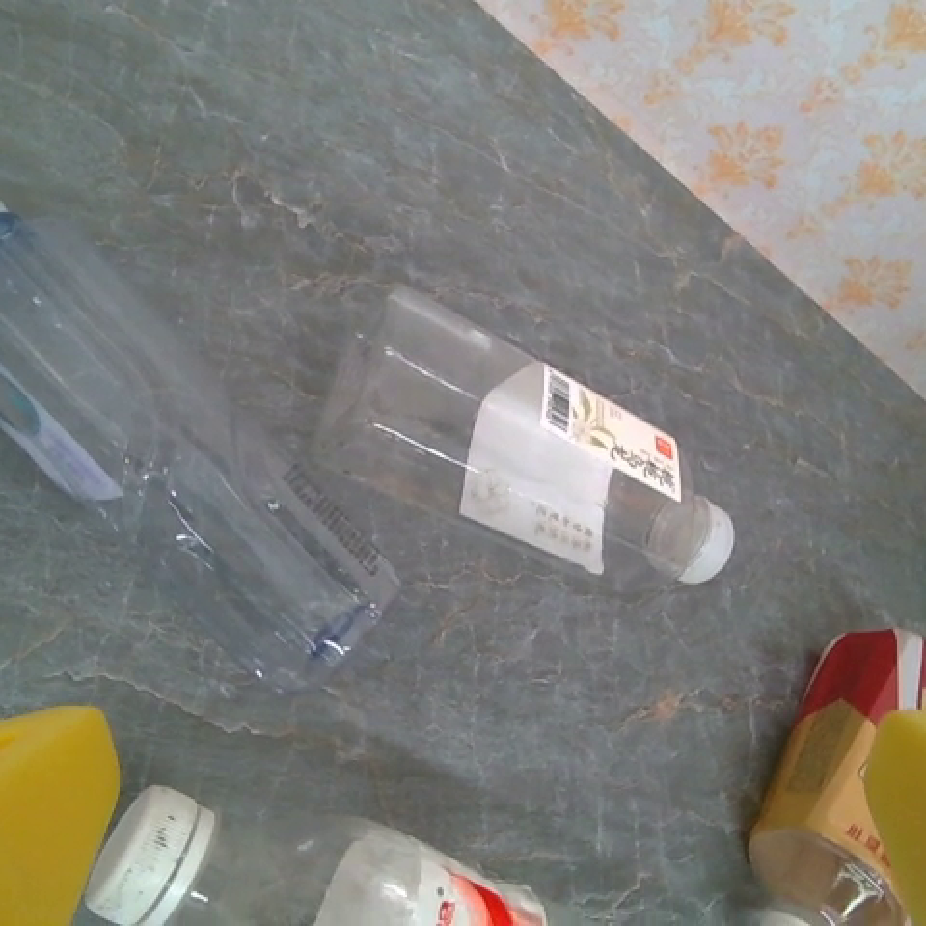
> If the white-labelled bottle at (444,415) were nudged slightly to the left in the image, would the gap between it and the blue-labelled bottle at (89,381) in the photo shrink?
yes
> After a quarter turn counterclockwise, is the blue-labelled bottle at (89,381) below or above the white-labelled bottle at (444,415)?
below
